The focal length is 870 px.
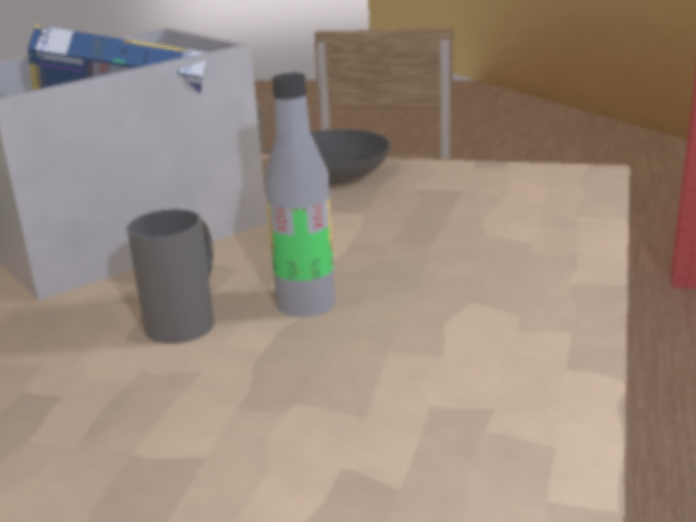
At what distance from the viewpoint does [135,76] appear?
908 millimetres

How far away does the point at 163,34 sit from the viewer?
1.12 meters

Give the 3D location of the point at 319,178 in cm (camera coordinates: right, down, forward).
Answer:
(-2.8, -7.6, 80.6)

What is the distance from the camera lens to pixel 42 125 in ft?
2.82

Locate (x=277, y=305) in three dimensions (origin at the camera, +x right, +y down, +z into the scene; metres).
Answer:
(-0.072, 0.045, 0.871)

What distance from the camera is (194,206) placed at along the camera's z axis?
3.297 feet

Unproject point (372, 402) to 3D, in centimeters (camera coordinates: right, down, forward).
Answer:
(1.9, 11.6, 72.1)

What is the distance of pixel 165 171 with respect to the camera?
3.168 feet

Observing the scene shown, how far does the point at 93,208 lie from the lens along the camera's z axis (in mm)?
924

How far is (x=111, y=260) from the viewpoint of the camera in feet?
3.14

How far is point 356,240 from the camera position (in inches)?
40.13

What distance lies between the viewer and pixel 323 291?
0.85 meters
